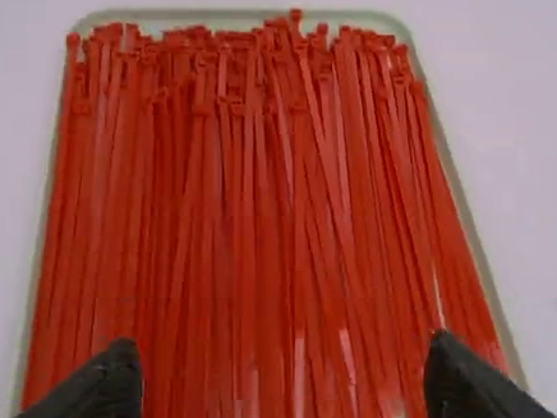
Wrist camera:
1. Estimate the camera's range to the pale green tray @ (445, 150). No need to be exact. Reply in plain English.
It's 13 inches away.
2. Measure the straight-line distance from pixel (367, 91) to the pale green tray @ (445, 150). No need to be exact. Reply in plain English.
~3 inches
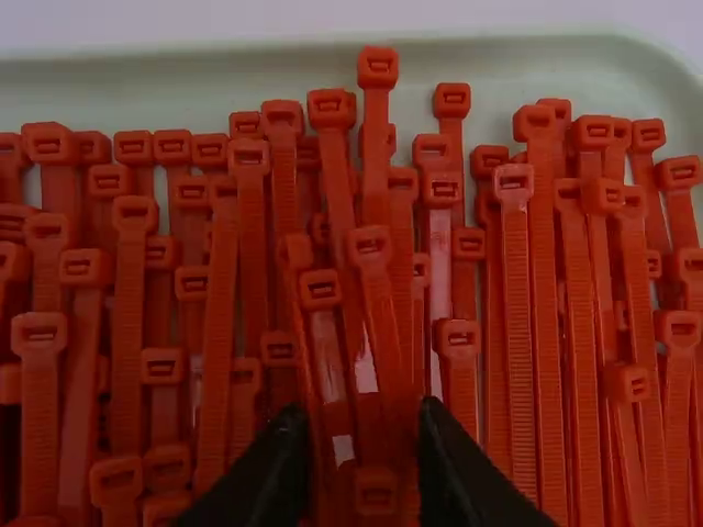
3. Estimate the camera's range to the pale green tray @ (165, 76). No need to be exact. Reply in plain English.
It's 4 inches away.
4. Measure the straight-line distance from the pale green tray @ (165, 76) to pixel (221, 451). No need to be exact. Reply in plain English.
~4 inches
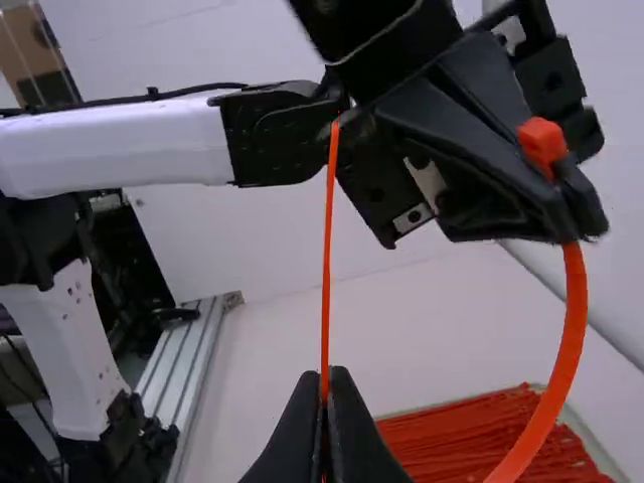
5. Estimate the camera's range to pixel (602, 58). No need to be exact. Reply in plain English.
It's 21 inches away.
6. Measure the straight-line distance from pixel (254, 326) to pixel (449, 457). No need to be exact. Reply in plain English.
~19 inches
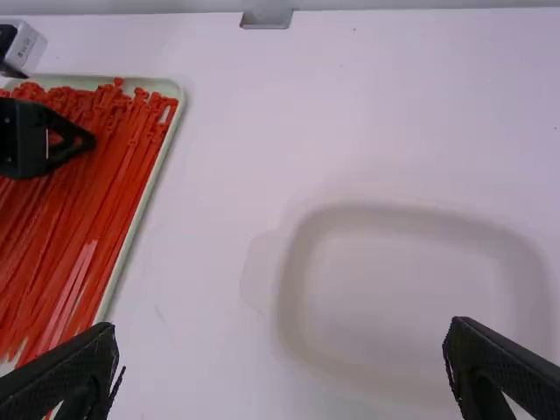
7. Estimate the camera's range to the shallow white dish @ (411, 290). No need to be exact. Reply in plain English.
It's 11 inches away.
8. Measure the straight-line distance from the shallow white dish @ (411, 290) to the pale green tray @ (169, 131). No need to be exact. Reply in plain English.
~11 inches
